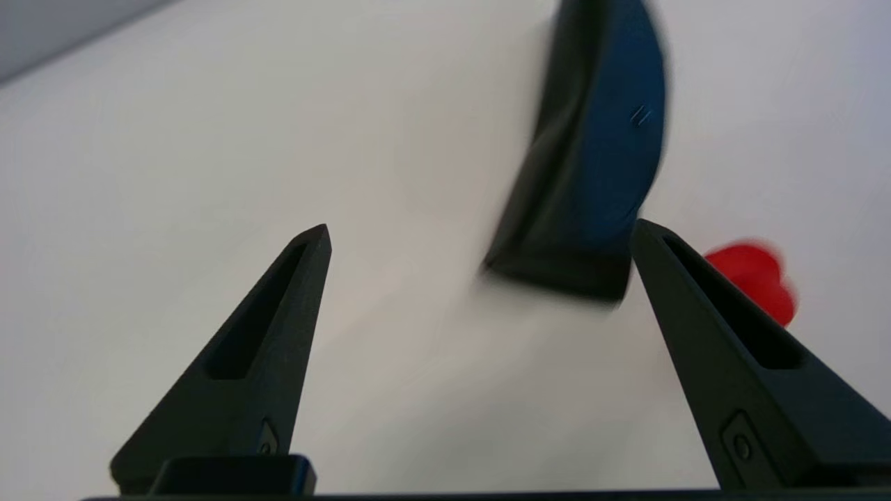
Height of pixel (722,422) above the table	13 cm
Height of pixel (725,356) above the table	13 cm
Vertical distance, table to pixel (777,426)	14 cm
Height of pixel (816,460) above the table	15 cm
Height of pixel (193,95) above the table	0 cm
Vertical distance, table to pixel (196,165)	0 cm
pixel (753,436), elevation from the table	14 cm
